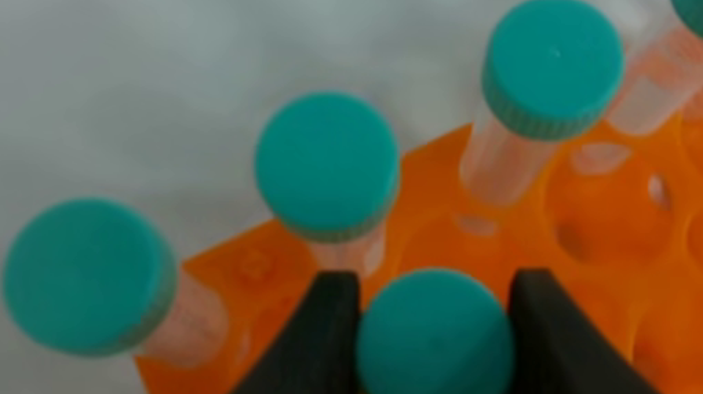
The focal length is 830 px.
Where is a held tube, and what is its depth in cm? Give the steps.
Position in the image: (433, 351)
Edge pixels: (356, 355), (512, 355)
Size in pixels = 512 − 356 = 156 px
Real size ≈ 2.0 cm
Depth = focal length × real size / size in pixels = 830 × 2.0 / 156 = 10.6 cm
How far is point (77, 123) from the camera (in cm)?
22.1
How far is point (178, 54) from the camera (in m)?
0.23
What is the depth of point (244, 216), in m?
0.21
